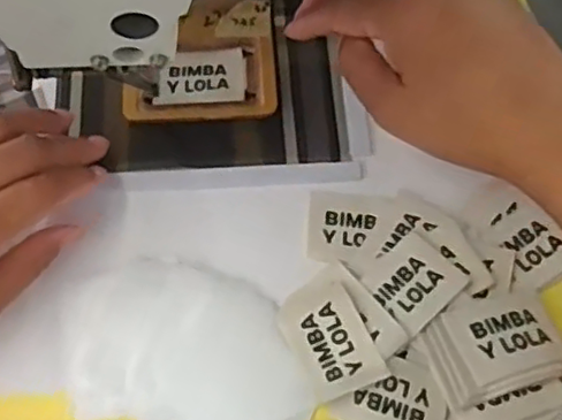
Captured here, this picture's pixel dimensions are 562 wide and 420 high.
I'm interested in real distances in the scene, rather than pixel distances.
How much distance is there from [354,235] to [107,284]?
11.9cm

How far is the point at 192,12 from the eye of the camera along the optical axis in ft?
1.262

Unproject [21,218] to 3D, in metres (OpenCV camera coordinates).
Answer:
(-0.107, 0.004, 0.285)

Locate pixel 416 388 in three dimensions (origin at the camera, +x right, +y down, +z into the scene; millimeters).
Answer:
(58, 77, 322)

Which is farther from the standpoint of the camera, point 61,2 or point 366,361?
point 366,361

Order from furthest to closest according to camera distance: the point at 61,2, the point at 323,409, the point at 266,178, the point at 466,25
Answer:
1. the point at 266,178
2. the point at 323,409
3. the point at 466,25
4. the point at 61,2

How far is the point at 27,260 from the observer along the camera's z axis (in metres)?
0.311

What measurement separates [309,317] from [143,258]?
0.082 metres

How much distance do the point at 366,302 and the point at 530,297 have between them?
74mm

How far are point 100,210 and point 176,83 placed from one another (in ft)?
0.269

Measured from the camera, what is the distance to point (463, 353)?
1.051 ft

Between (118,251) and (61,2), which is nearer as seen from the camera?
(61,2)

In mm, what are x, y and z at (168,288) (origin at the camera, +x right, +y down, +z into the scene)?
(-53, 36, 330)

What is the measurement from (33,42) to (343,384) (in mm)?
195

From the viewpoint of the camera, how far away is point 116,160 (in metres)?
0.355

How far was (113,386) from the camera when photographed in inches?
12.37

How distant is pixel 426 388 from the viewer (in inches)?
12.69

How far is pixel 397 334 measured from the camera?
1.073 ft

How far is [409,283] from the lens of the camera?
1.099 feet

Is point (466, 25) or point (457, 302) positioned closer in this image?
point (466, 25)

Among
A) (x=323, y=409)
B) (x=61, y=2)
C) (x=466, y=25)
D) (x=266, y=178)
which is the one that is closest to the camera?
(x=61, y=2)

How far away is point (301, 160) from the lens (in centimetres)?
36.4

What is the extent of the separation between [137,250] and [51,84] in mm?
108
